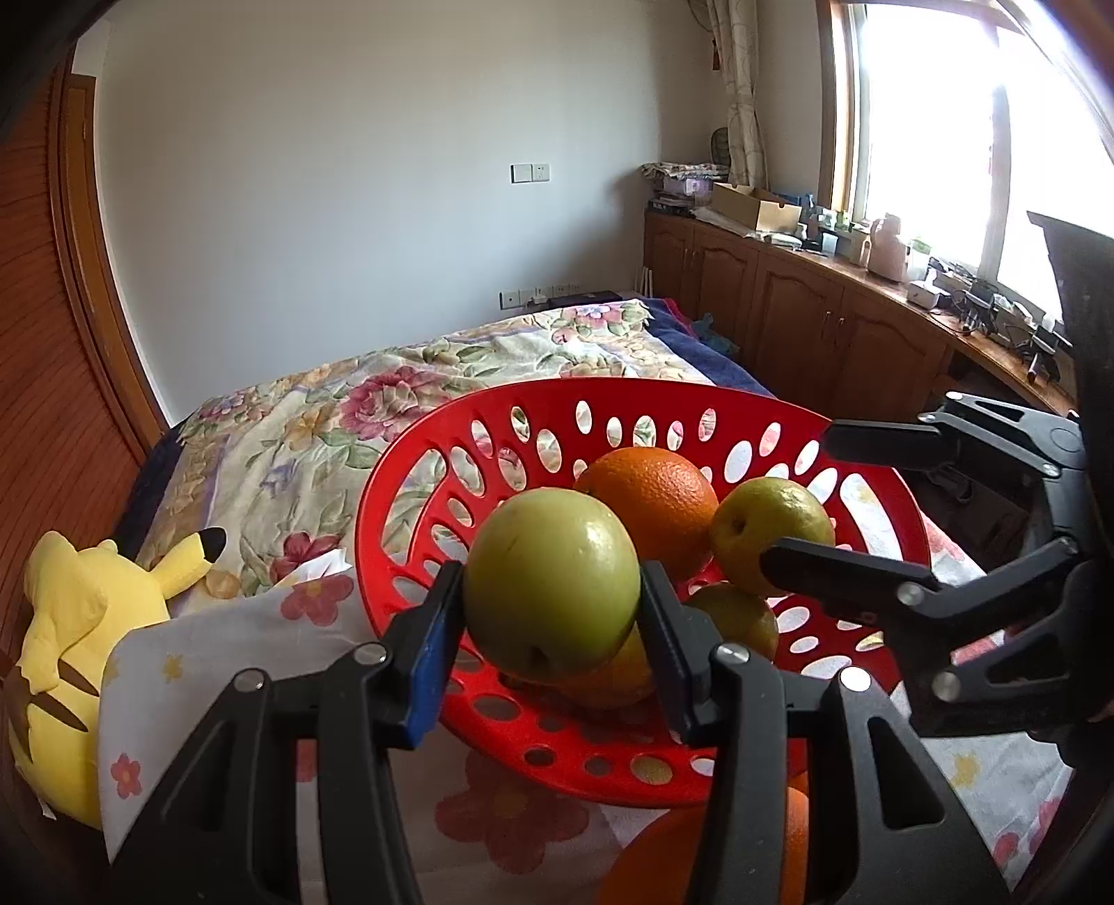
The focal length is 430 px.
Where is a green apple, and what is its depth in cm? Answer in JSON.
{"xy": [551, 573], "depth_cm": 9.4}
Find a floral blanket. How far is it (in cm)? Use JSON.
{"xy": [276, 460], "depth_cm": 75.4}
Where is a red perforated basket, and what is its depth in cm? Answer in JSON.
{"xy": [500, 441], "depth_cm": 24.1}
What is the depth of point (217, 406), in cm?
88.3
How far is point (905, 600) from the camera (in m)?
0.073
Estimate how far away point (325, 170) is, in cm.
120.5
